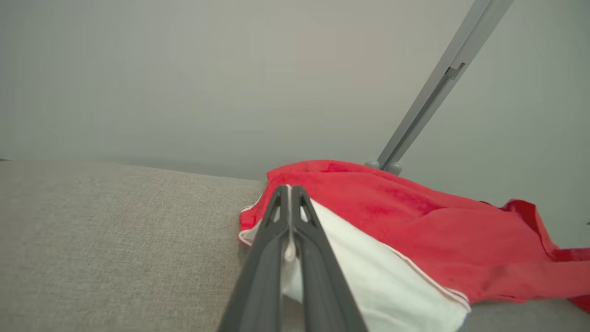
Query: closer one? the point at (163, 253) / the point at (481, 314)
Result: the point at (163, 253)
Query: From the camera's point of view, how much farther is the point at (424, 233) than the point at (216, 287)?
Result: approx. 4.8 cm
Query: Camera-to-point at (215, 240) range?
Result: approx. 18.8 cm
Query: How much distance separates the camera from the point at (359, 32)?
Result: approx. 33.0 cm
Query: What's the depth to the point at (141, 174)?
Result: approx. 22.5 cm
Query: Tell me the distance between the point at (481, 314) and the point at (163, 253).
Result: approx. 28.0 cm
